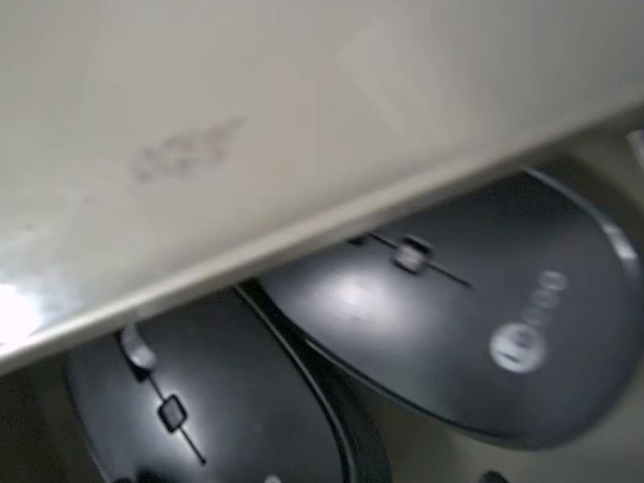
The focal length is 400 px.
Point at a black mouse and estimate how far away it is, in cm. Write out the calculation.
Location: (480, 306)
Opposite edges: (361, 378), (641, 268)
Span in the image = sqrt((641 - 361)**2 + (378 - 268)**2) = 301 px
True span ~ 6.3 cm
Distance = focal length * true span / span in the image = 400 * 6.3 / 301 = 8.4 cm
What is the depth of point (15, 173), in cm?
6.7
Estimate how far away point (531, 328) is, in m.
0.086
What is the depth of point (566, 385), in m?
0.085
